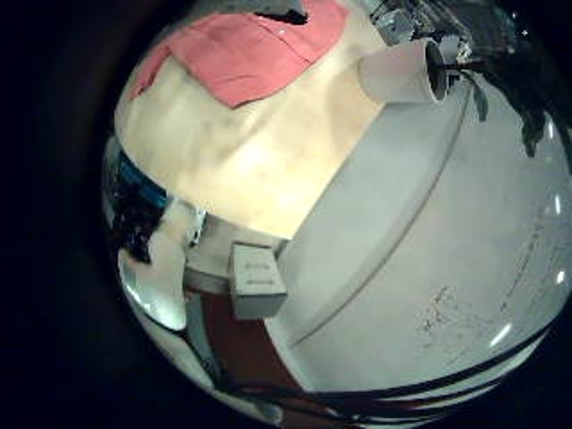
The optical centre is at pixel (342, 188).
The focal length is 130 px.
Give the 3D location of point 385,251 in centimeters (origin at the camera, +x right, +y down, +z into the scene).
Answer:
(22.8, 33.8, 66.9)

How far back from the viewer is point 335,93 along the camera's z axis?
0.320 meters

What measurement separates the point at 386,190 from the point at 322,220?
54.3cm

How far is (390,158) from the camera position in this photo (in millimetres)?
868

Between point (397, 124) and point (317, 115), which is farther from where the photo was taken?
point (397, 124)

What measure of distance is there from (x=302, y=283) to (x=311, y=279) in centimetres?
11.9

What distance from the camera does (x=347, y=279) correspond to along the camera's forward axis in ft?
2.375

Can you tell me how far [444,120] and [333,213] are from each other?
103.5 centimetres

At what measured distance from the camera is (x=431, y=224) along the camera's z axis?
0.568 meters

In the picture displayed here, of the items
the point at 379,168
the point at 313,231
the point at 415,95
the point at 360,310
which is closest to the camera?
the point at 415,95

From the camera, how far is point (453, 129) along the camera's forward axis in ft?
2.138

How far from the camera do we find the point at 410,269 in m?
0.545

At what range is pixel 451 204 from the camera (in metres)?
0.541

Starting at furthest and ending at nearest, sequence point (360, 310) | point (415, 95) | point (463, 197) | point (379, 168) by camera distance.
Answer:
point (379, 168), point (360, 310), point (463, 197), point (415, 95)

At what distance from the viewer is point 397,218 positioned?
694mm

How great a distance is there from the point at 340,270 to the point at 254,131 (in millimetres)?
857

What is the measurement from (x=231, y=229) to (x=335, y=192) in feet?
3.287

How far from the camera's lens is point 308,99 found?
0.948 ft

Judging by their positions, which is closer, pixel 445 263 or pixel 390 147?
pixel 445 263

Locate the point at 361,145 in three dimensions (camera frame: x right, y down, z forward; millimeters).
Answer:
(157, -361, 1084)

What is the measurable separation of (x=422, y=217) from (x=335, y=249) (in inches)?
23.03

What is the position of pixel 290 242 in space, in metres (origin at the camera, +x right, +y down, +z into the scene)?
(-0.507, 0.512, 1.185)

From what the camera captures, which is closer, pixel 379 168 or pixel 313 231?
pixel 379 168
